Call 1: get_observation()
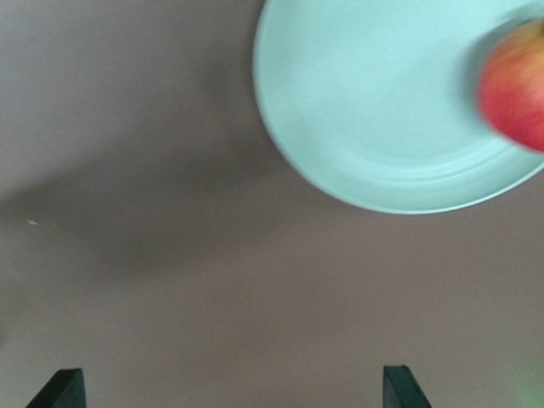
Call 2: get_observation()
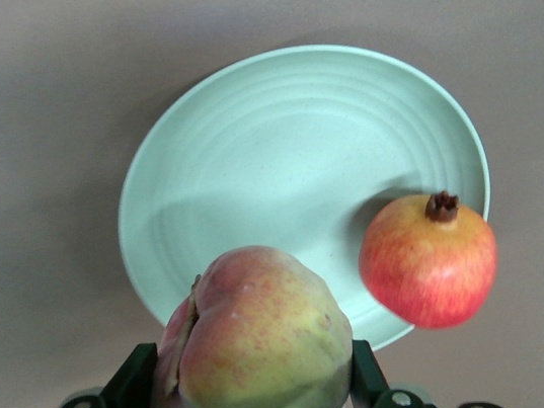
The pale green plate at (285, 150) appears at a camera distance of 23.5 cm.
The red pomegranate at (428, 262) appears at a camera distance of 20.0 cm.
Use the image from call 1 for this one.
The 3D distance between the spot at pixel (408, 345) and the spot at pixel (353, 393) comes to 9.7 cm.
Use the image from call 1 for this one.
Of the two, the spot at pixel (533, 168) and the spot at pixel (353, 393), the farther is the spot at pixel (353, 393).
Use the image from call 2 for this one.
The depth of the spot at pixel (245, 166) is 23.8 cm.
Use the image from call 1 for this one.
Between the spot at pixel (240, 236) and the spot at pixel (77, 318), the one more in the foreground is the spot at pixel (240, 236).
